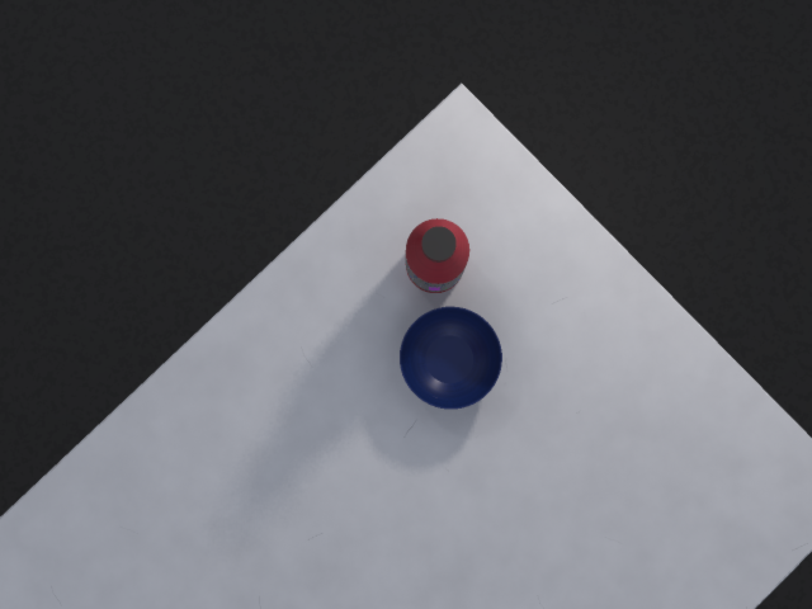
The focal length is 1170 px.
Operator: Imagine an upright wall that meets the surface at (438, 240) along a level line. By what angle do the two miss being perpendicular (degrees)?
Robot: roughly 0 degrees
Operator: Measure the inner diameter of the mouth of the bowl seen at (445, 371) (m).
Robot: roughly 0.095 metres
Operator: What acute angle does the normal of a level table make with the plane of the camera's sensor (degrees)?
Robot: roughly 84 degrees
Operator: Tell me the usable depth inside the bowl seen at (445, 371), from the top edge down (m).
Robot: roughly 0.035 metres
